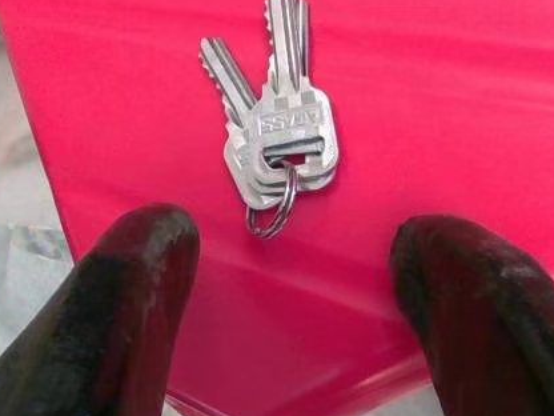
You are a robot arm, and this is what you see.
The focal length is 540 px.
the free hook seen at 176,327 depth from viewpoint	Free hook not visible.
the spot at 205,398 camera range	0.12 meters.
the keys seen at 277,131 z distance from camera	0.12 meters.
